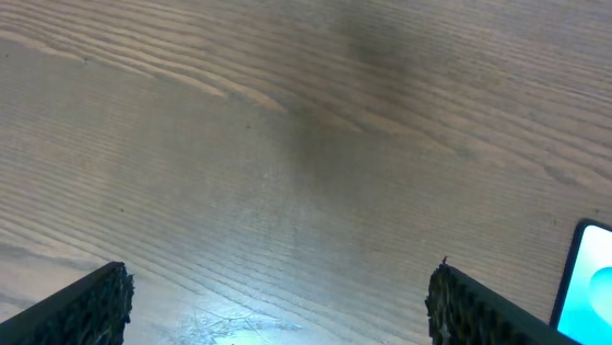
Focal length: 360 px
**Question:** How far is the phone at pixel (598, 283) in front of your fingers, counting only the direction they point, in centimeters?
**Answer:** 14.6 cm

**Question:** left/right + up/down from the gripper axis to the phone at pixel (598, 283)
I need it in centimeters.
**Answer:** right 26.2 cm, down 14.9 cm

